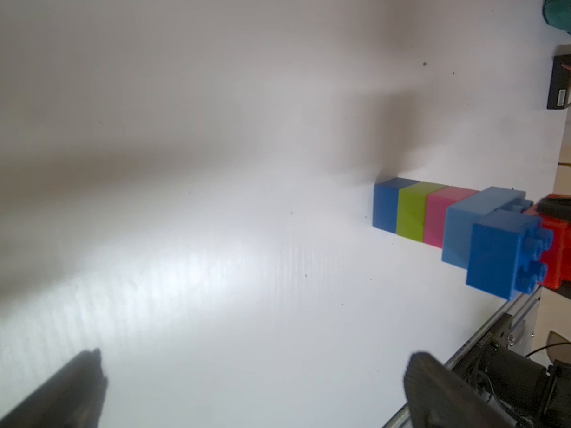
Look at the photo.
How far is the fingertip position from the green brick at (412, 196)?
Close to 15.9 cm.
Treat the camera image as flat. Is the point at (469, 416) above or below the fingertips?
In the camera image, the point at (469, 416) is below the fingertips.
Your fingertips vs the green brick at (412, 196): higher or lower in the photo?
The fingertips are lower in the photo.
